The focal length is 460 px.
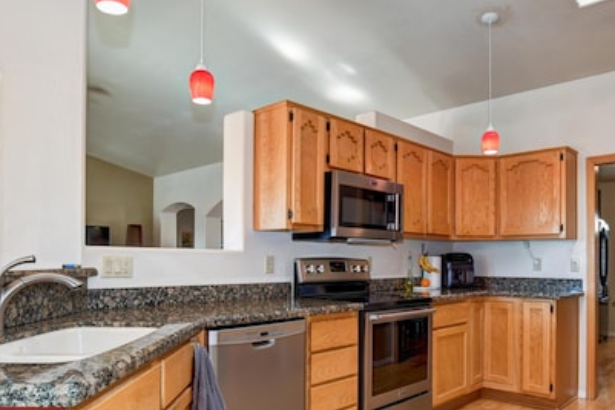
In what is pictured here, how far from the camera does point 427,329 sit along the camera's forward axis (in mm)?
2993

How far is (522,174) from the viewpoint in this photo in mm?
3902

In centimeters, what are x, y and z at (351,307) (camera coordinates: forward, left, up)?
(253, -25, -58)

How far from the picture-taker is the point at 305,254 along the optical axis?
3.25 metres

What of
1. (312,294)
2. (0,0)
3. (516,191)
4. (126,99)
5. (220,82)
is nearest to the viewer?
(0,0)

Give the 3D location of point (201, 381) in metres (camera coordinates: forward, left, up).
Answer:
(1.73, 0.40, -0.68)

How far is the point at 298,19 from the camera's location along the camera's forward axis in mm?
3397

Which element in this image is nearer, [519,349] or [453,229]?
[519,349]

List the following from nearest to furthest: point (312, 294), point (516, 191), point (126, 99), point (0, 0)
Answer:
1. point (0, 0)
2. point (312, 294)
3. point (516, 191)
4. point (126, 99)

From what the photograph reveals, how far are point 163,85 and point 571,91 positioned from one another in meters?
4.03

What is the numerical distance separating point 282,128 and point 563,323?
2.61 meters

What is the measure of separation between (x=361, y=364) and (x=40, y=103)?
206cm

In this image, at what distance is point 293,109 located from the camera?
283 cm

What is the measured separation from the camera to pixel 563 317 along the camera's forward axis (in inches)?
135

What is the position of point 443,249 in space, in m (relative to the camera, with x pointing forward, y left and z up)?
(4.50, -1.36, -0.45)

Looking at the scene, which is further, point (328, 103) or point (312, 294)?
point (328, 103)

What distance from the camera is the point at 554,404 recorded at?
3278 mm

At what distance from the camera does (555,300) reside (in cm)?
332

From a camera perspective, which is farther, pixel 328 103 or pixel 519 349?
pixel 328 103

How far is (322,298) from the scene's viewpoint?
114 inches

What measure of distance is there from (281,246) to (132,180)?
6572 mm

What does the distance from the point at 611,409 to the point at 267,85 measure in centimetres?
408

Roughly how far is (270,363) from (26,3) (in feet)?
6.29
